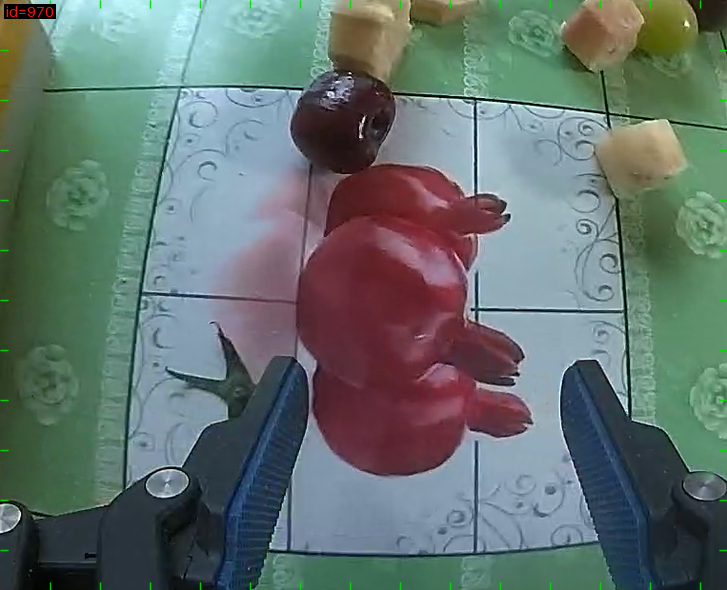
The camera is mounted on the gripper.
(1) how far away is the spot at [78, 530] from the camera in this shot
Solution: approx. 7.9 centimeters
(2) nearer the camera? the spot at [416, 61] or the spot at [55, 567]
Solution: the spot at [55, 567]
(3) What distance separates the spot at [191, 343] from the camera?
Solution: approx. 15.7 centimeters
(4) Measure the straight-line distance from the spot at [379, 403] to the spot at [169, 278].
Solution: approx. 6.8 centimeters
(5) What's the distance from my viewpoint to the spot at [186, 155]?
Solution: approx. 17.0 centimeters
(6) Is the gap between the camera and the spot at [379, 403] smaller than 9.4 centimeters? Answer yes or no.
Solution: no
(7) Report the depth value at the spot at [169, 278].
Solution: approx. 16.2 centimeters
